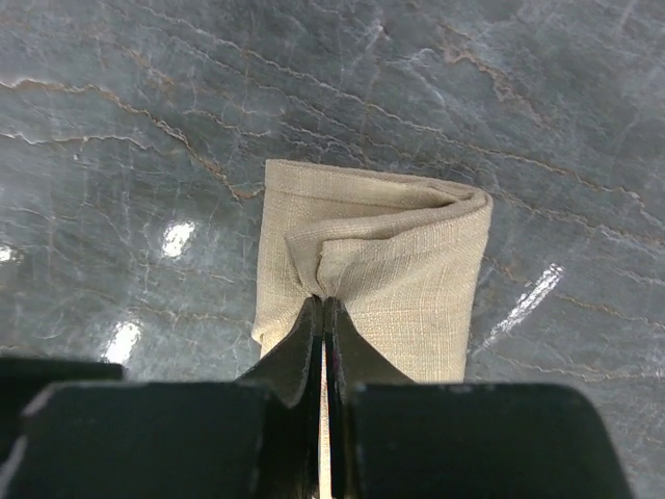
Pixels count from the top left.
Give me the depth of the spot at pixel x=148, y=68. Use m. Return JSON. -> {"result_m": 0.156}
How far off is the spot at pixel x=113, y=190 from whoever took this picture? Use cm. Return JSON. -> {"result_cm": 17.3}
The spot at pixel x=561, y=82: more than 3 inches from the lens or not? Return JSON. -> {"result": true}
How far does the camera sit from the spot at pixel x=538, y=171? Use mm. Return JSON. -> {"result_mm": 157}
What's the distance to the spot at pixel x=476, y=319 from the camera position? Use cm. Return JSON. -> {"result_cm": 18.0}
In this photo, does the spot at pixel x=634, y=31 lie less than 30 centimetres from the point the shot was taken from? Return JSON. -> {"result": true}
